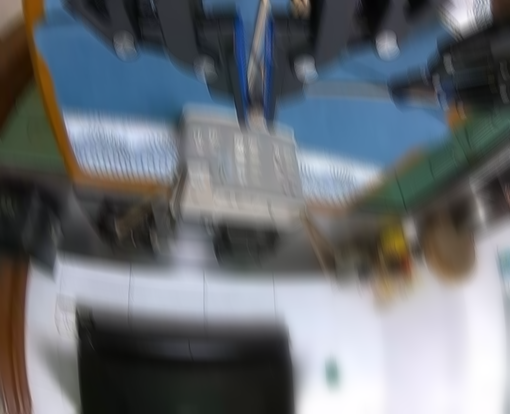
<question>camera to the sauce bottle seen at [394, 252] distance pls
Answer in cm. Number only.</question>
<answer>100.5</answer>
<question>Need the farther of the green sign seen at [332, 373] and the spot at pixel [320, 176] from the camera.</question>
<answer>green sign seen at [332, 373]</answer>
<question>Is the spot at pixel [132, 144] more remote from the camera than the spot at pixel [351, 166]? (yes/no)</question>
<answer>no</answer>
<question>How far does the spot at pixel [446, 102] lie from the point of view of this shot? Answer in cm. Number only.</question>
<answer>17.6</answer>
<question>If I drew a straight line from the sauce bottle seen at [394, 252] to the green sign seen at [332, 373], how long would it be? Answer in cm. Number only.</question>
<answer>68.4</answer>
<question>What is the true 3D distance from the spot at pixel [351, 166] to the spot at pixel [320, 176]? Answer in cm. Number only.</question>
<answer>7.3</answer>
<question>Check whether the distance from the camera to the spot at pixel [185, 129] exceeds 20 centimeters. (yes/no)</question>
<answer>yes</answer>
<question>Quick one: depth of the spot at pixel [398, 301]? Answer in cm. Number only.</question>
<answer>119.8</answer>
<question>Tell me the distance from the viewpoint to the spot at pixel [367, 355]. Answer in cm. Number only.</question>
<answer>117.4</answer>
